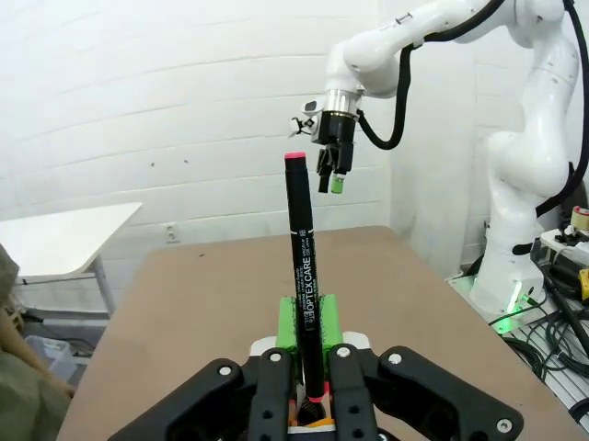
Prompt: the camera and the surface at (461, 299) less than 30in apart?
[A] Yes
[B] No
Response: A

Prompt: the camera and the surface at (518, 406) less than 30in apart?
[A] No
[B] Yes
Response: B

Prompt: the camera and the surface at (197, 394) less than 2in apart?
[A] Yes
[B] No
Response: B

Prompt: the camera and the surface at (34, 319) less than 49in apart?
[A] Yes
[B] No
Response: B

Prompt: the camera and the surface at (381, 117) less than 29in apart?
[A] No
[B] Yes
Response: A

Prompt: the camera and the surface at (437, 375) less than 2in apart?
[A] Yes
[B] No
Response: B

